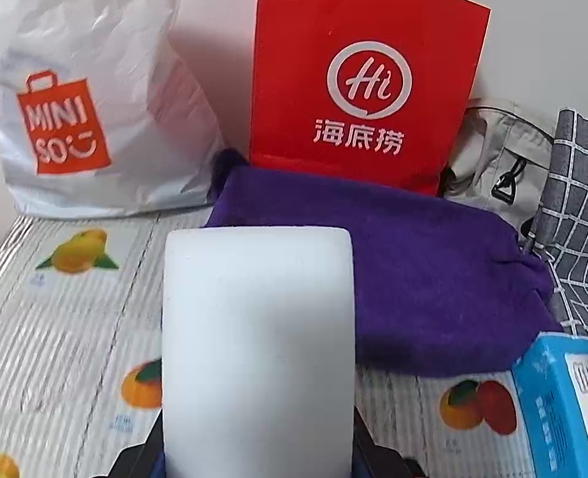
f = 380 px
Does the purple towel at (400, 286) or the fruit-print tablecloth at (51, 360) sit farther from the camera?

The purple towel

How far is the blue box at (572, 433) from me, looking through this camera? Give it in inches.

7.7 in

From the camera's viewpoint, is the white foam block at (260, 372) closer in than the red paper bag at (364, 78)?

Yes

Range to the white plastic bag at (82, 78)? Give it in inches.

9.6 in

